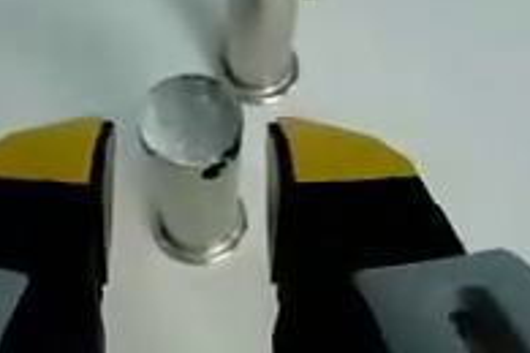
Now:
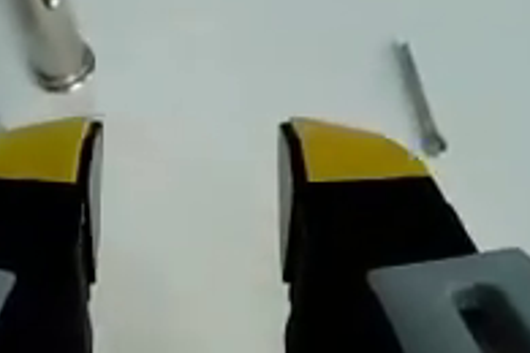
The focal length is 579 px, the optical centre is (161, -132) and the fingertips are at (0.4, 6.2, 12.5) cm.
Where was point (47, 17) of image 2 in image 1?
[277, 8]
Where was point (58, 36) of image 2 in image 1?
[272, 35]
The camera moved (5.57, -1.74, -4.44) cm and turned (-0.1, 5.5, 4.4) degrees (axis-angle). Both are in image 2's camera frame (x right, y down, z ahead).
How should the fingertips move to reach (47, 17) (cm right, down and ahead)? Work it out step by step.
Same point in image 1: (277, 8)
Lens distortion: small
Without the rotation = (277, 8) rotated by (0.1, -5.5, -4.4) degrees = (230, -2)
Parallax in x = 230 - 47 = 183 px
Pixels from centre = 230 - 161 = 69 px
Depth = (focal length * move right - pixels from centre * move ahead) / parallax = (579 * 5.57 - 69 * (-4.44)) / 183 = (3225.03 - (-306.36)) / 183 = 3531.39 / 183 = 19.3 cm
Right of the camera ~ -4.0 cm
Down from the camera ~ 5.2 cm
Offset = (right, down, depth) - fingertips = (-4.0, 5.2, 19.3) - (0.4, 6.2, 12.5) = (-4.4, -1.0, 6.8) cm
Would the fingertips close on that exact spot? no
